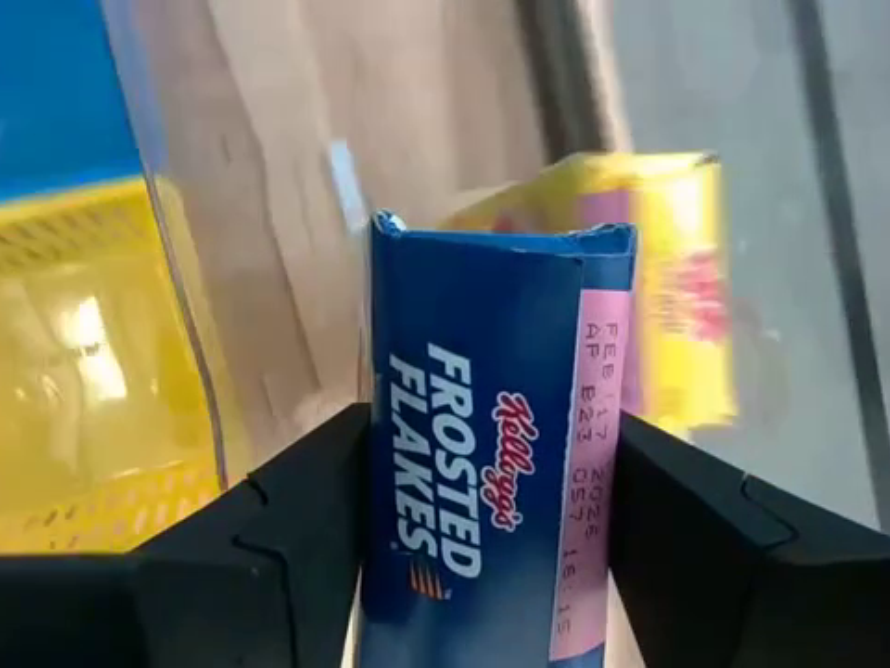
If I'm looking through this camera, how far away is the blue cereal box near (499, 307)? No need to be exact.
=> Somewhere near 7cm.
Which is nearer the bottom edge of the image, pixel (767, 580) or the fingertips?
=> Pixel (767, 580) is nearer the bottom of the image than the fingertips.
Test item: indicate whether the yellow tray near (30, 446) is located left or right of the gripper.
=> Hmm, left.
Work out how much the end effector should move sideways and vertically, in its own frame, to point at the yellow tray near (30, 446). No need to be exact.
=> Move 16cm left and 6cm down.
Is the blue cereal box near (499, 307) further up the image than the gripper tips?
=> Yes.
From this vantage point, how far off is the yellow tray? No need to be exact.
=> Somewhere near 22cm.
